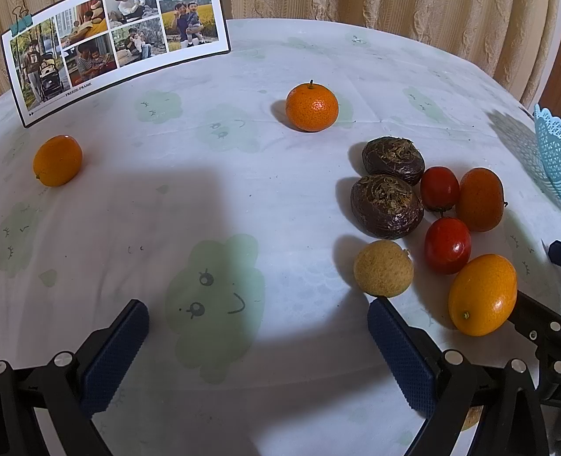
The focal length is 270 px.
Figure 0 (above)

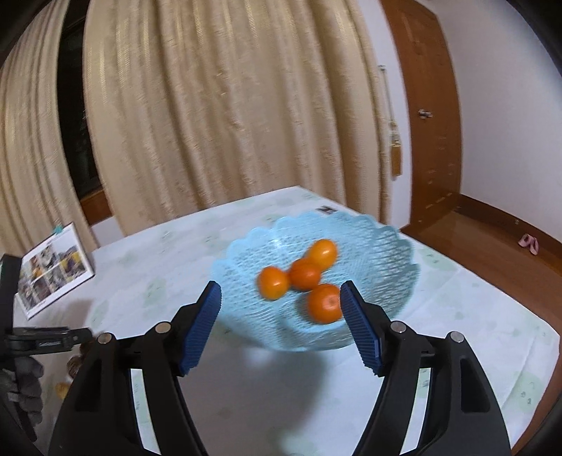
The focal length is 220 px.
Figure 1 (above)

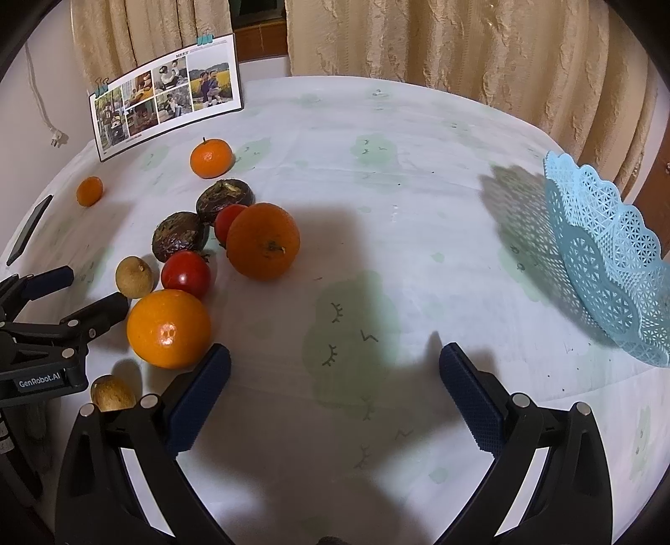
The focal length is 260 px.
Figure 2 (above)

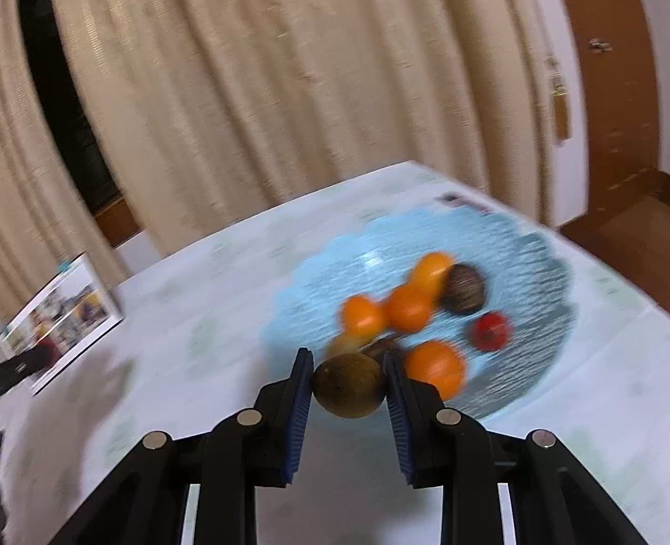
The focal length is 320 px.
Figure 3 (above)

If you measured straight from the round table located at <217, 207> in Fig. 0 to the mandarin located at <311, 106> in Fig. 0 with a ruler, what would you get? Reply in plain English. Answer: The vector from the round table located at <217, 207> in Fig. 0 to the mandarin located at <311, 106> in Fig. 0 has a length of 4 inches.
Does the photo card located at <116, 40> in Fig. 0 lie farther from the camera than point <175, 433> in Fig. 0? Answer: Yes
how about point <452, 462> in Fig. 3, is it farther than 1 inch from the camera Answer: Yes
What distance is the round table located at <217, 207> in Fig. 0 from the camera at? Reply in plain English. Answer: Relative to the camera, the round table located at <217, 207> in Fig. 0 sits at a depth of 6 inches.
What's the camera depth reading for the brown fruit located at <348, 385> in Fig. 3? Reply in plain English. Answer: The camera is separated from the brown fruit located at <348, 385> in Fig. 3 by 4 inches.
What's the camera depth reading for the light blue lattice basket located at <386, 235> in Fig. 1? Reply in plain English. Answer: Along the camera's viewing axis, the light blue lattice basket located at <386, 235> in Fig. 1 is 9 inches out.
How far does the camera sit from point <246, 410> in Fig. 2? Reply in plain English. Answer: Point <246, 410> in Fig. 2 appears at a camera distance of 4 inches.
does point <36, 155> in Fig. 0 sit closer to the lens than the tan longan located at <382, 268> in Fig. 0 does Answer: No
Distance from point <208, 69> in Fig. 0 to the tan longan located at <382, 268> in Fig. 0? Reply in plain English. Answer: Point <208, 69> in Fig. 0 lies at a distance from the tan longan located at <382, 268> in Fig. 0 of about 11 inches.
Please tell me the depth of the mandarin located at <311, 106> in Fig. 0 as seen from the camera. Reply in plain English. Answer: The camera sees the mandarin located at <311, 106> in Fig. 0 at a depth of 7 inches.
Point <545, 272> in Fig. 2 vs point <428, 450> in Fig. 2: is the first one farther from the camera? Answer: Yes
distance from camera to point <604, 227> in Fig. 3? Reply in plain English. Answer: The distance between the lens and point <604, 227> in Fig. 3 is 47 inches.
